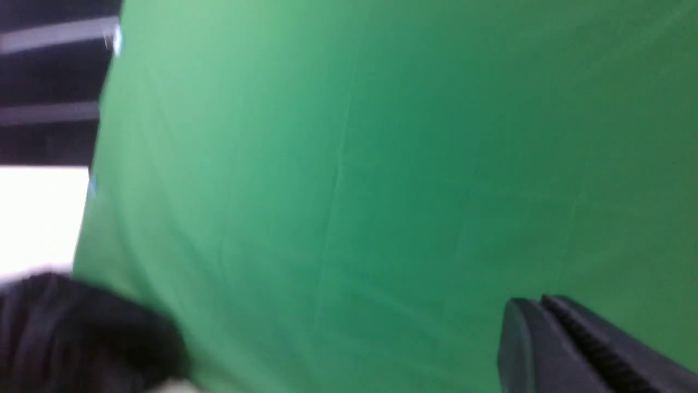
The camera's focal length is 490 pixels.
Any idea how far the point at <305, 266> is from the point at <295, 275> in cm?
2.1 centimetres

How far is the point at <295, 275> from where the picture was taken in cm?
74.4 centimetres

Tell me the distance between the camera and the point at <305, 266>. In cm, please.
73.8 centimetres

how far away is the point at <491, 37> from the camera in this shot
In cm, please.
64.9 centimetres

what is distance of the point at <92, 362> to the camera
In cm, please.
71.5 centimetres

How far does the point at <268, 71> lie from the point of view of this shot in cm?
75.7 centimetres

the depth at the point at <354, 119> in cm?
71.0 centimetres

